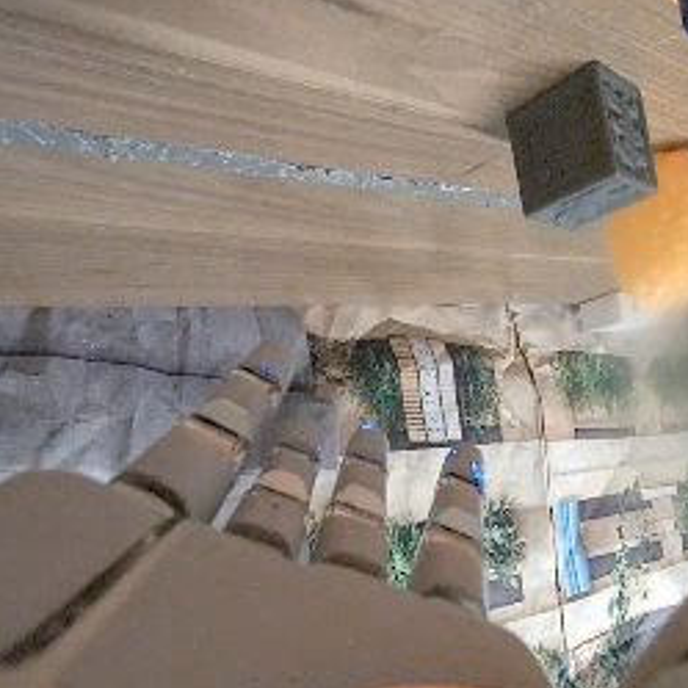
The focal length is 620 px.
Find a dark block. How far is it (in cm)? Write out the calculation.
Pixel: (584, 136)
Opposite edges: (514, 160), (649, 130)
Size in the image = √((649 − 514)² + (160 − 130)²) = 138 px
True size ≈ 7.0 cm
Depth = focal length × true size / size in the image = 620 × 7.0 / 138 = 31.4 cm
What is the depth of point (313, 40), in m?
0.238
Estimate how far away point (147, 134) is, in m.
0.277
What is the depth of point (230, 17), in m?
0.218
